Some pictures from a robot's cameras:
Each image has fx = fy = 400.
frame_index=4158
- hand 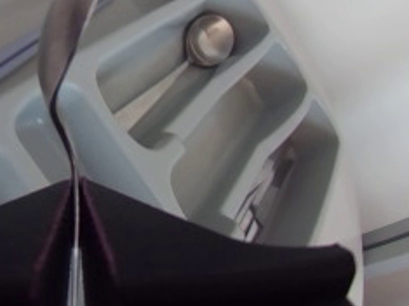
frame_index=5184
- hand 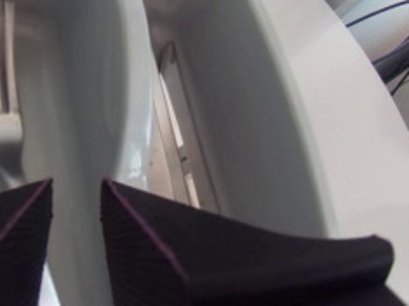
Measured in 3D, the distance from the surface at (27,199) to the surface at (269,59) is 12 cm.
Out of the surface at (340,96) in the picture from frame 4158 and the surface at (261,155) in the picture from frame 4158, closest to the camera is the surface at (261,155) in the picture from frame 4158.
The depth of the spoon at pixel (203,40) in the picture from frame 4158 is 33 cm.
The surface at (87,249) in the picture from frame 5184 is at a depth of 14 cm.
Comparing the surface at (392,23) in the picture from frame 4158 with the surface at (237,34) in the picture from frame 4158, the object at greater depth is the surface at (392,23) in the picture from frame 4158.
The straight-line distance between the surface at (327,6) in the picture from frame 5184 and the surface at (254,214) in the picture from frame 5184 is 25 cm.
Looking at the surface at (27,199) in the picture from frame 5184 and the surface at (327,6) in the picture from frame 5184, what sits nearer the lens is the surface at (27,199) in the picture from frame 5184.
